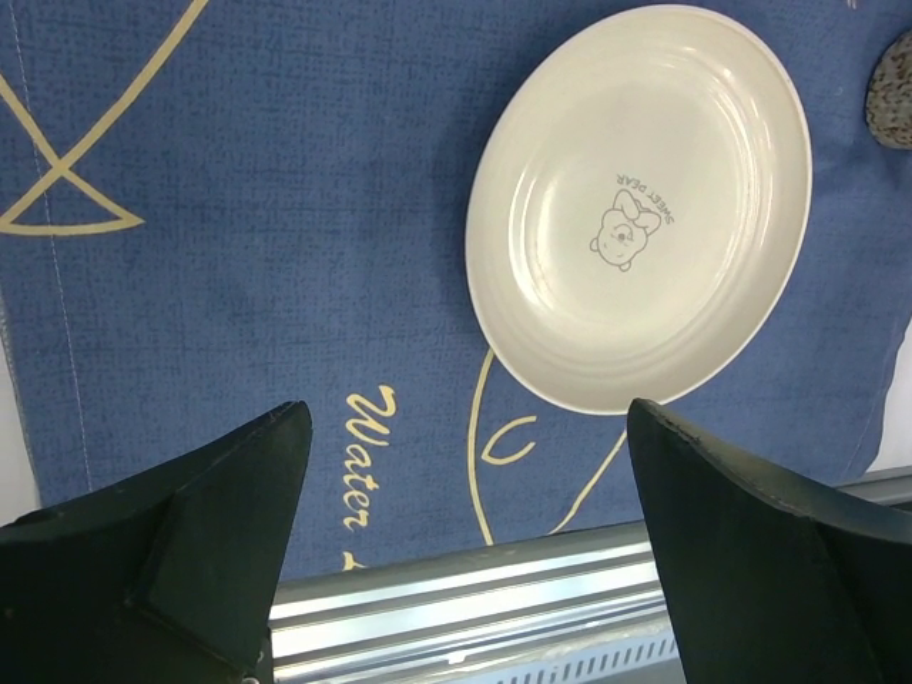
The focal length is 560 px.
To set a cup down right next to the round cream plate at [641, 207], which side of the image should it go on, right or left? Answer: Right
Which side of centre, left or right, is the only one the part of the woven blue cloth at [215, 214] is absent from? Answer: Right
